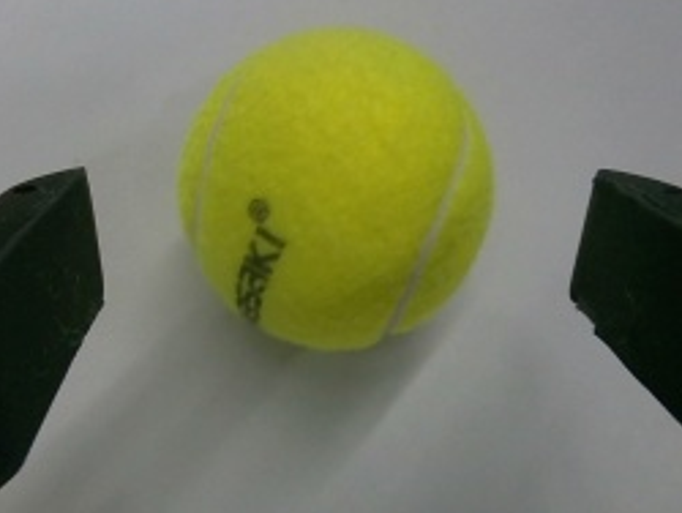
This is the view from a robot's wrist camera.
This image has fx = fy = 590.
### Can the hand, opened 3.4cm, get around the ball at (336, 184)? Answer yes or no.
no

### Depth of the ball at (336, 184) from the viewer? (in cm) Answer in a sentence.
The distance from the camera to the ball at (336, 184) comes out to 9.9cm.

